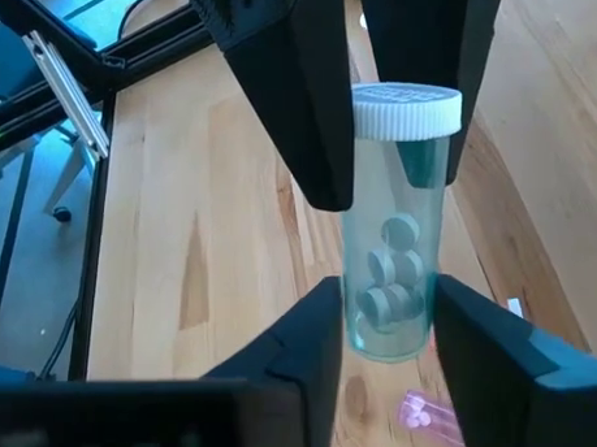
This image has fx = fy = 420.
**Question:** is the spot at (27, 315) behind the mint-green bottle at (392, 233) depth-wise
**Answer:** Yes

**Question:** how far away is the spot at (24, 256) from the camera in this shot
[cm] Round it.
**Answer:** ~190 centimetres

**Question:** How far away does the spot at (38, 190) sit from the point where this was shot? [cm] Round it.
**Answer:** ~205 centimetres

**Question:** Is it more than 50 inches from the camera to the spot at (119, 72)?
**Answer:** No

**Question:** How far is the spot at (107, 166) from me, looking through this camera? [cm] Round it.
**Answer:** ~52 centimetres

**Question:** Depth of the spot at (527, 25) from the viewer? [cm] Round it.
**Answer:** ~34 centimetres

